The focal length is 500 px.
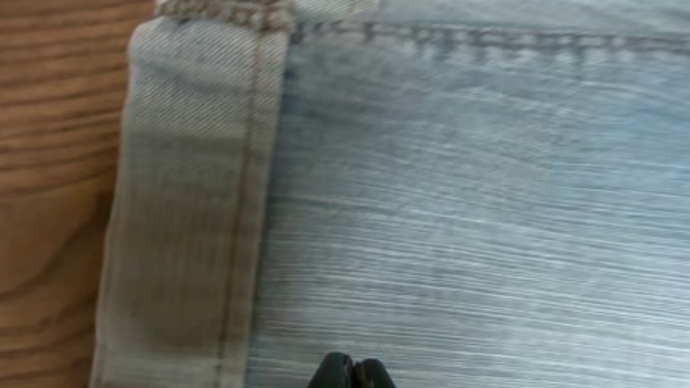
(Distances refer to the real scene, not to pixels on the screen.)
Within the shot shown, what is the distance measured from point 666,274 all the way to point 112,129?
0.535 feet

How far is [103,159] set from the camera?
0.440ft

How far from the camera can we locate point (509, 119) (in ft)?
0.45

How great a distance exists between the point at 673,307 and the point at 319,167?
113mm

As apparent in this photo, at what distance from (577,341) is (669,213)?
46 millimetres

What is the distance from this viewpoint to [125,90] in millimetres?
134

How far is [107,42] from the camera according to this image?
0.439ft

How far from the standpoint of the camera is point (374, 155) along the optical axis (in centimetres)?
13.6

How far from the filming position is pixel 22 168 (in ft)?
0.44

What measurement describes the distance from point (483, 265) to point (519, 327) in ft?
0.07

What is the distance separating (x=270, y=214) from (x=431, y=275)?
48 millimetres

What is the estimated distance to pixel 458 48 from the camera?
136 mm

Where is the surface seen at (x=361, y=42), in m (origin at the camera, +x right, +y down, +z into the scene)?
(0.004, -0.041, 0.135)

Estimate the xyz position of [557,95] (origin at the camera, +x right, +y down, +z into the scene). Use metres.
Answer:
(0.060, -0.028, 0.138)

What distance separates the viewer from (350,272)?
5.37 inches

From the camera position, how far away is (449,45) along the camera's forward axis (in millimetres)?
136

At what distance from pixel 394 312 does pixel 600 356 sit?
0.208 feet

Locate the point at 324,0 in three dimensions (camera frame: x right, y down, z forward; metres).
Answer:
(-0.005, -0.052, 0.136)
